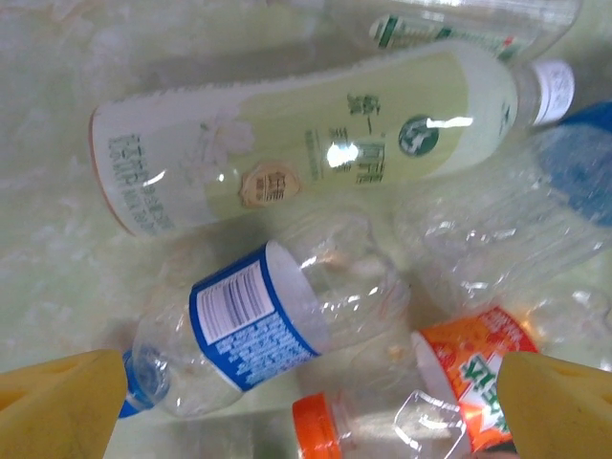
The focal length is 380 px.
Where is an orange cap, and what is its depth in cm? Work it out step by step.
Position in the image: (321, 426)
Opposite edges: (295, 433), (334, 425)
Size in the image = √((334 - 295)² + (433 - 425)²) = 40 px
Physical size ≈ 1.9 cm
Distance = focal length × physical size / size in the image = 380 × 1.9 / 40 = 18.1 cm
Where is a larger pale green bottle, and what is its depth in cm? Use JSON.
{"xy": [306, 134], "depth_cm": 15.5}
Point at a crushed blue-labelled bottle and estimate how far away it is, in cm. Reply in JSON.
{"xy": [254, 325], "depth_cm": 15.2}
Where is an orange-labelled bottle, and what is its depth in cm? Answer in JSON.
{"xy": [469, 367], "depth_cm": 16.2}
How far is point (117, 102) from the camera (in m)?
0.156
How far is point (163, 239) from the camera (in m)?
0.213
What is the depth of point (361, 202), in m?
0.214
